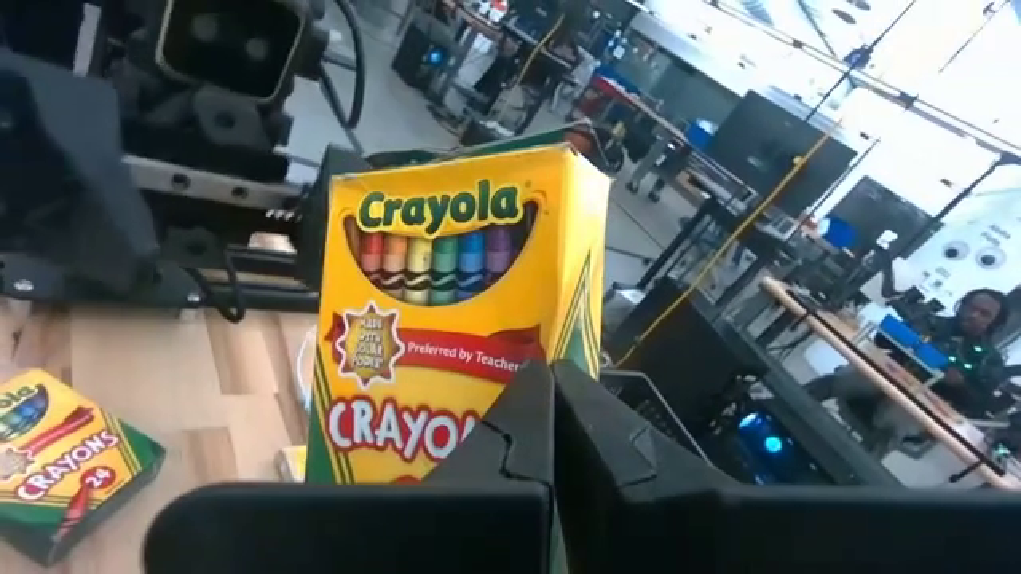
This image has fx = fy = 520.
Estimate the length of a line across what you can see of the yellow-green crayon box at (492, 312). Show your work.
Actual size ≈ 7.9 cm
Edge pixels: (320, 303), (602, 319)
Apparent size = sqrt((602 - 320)^2 + (319 - 303)^2) = 282 px
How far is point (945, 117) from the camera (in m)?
3.654
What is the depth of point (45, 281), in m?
0.376
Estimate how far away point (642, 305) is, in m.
2.764
